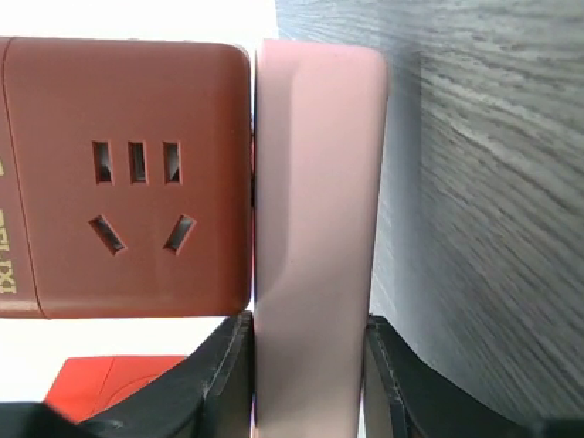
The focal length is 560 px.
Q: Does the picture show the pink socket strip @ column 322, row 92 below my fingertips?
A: No.
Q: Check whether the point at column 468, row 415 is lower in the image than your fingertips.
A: Yes.
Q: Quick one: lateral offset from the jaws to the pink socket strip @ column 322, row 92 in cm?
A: Right: 0.3 centimeters.
